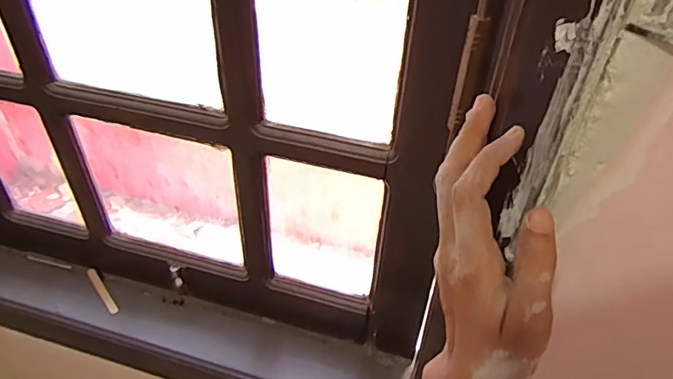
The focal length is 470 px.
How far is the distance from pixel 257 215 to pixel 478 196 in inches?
12.35

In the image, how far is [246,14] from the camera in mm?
376

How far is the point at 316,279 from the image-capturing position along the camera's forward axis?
2.158 meters

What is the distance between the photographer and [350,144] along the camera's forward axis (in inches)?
16.70

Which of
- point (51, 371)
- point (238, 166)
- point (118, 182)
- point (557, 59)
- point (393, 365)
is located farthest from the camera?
point (118, 182)

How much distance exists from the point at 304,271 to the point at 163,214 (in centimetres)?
86.6

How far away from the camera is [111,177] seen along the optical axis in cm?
228.9

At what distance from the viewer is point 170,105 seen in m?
0.459

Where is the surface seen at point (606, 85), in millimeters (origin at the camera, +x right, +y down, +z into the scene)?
(136, -53, 239)

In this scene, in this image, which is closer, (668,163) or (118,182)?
(668,163)

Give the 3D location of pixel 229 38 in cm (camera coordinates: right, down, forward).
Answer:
(-8.8, -12.4, 38.9)

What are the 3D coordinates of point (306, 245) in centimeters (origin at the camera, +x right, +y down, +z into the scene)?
(-13.5, 25.1, 212.4)

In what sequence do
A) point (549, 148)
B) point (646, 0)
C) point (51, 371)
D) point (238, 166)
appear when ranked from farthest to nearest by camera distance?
point (51, 371), point (238, 166), point (549, 148), point (646, 0)

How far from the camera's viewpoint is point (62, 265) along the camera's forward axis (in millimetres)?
692

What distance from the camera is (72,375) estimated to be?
0.834 metres

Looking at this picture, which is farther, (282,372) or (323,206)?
(323,206)

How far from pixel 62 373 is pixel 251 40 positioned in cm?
74.6

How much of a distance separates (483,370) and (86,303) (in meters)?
0.561

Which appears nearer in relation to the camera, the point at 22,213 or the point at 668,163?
the point at 668,163

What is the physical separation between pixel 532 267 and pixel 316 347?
0.417 metres

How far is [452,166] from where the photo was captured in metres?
0.263

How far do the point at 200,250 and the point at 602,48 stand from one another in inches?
88.19

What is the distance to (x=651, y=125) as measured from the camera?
0.246 m
